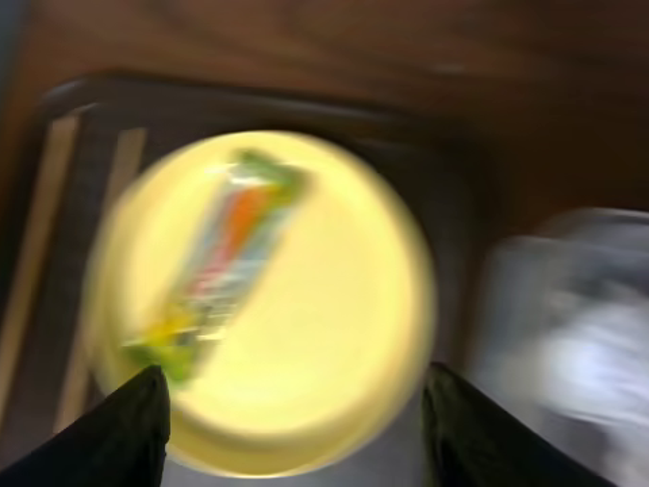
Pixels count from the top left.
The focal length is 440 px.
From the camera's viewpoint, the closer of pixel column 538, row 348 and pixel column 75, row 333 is pixel column 538, row 348.
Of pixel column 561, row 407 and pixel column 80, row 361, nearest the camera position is pixel column 561, row 407.
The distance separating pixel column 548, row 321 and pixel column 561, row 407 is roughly 0.040 metres.
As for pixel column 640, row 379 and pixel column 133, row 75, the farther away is pixel column 133, row 75.
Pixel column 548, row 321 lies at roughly 0.218 metres from the camera.
